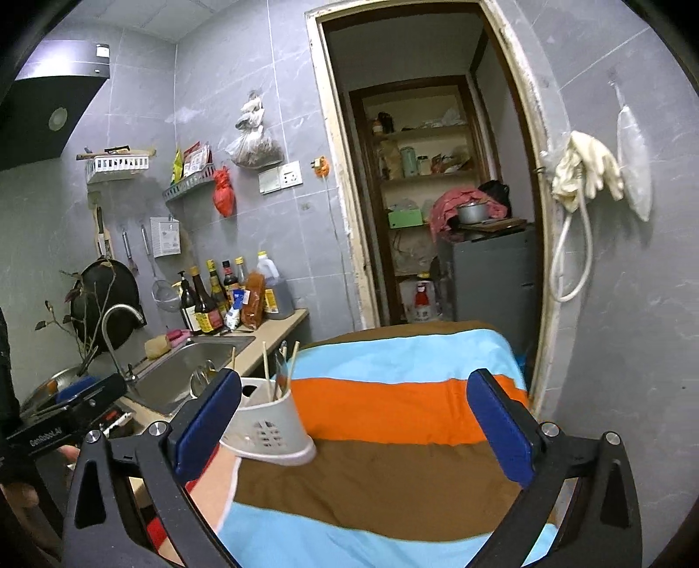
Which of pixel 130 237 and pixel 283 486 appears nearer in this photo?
pixel 283 486

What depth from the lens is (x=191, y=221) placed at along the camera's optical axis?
1.038 meters

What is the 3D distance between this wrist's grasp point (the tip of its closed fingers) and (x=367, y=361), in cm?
46.6

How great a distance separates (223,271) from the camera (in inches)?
42.10

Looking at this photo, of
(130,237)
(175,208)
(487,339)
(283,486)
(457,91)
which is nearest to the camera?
(283,486)

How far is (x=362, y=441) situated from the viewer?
1.250ft

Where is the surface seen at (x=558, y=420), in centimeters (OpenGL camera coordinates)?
(94.0, -57.3, -84.5)

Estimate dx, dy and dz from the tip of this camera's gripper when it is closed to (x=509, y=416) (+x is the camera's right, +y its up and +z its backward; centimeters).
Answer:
(5.2, -0.5, 5.7)

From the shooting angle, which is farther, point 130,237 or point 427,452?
point 130,237

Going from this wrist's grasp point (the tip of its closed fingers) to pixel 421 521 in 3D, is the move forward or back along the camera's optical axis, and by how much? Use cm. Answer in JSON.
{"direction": "forward", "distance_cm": 9.4}

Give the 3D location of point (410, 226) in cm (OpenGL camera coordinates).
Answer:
(44.9, 51.3, -196.5)

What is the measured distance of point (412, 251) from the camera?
7.045 ft

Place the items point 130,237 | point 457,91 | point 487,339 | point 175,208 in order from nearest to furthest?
1. point 487,339
2. point 130,237
3. point 175,208
4. point 457,91

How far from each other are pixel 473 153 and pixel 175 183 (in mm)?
2006

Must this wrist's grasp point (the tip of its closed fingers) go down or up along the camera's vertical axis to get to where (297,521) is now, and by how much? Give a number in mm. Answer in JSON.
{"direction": "down", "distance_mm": 248}

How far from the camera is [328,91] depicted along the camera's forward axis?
74.1cm

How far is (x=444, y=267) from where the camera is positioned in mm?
1464

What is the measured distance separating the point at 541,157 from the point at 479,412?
87.2cm

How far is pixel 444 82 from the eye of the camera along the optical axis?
5.007 feet

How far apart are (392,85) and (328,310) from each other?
6.153 ft

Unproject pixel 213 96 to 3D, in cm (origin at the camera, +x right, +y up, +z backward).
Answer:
(-60.1, 86.4, -81.6)

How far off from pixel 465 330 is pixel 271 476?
50.9 centimetres

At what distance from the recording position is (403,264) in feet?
7.183

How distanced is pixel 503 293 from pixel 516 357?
14.68 inches

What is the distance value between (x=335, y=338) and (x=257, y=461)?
41.1 centimetres

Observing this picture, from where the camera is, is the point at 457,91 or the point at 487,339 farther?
the point at 457,91

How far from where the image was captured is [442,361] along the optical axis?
0.529 meters
